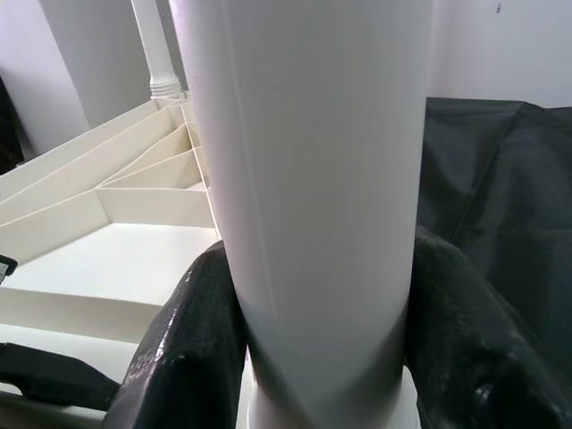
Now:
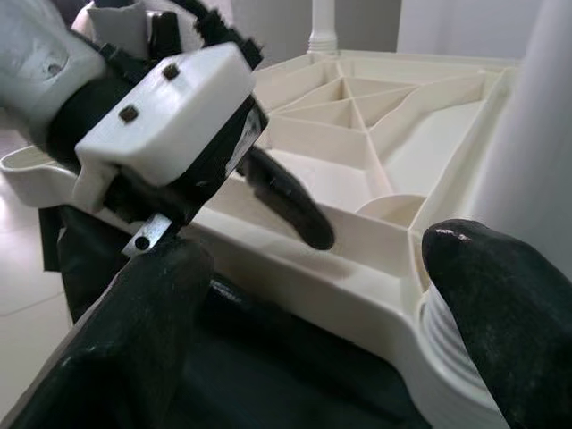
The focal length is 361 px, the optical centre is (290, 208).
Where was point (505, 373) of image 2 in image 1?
on the gripper
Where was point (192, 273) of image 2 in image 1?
on the gripper
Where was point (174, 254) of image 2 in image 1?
on the gripper
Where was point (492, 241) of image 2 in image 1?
on the gripper
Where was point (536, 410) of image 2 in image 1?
on the gripper
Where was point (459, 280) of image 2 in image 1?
on the gripper
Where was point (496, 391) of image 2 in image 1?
on the gripper
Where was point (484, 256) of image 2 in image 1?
on the gripper
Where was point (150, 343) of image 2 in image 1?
on the gripper
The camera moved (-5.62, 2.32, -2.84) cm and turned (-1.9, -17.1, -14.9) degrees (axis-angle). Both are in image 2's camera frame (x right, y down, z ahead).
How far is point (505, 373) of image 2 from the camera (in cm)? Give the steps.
In image 1: it moves with the camera, so can't triangulate
Depth ≈ 6.6 cm
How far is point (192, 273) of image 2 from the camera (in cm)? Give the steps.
In image 1: it moves with the camera, so can't triangulate
Depth ≈ 8.3 cm
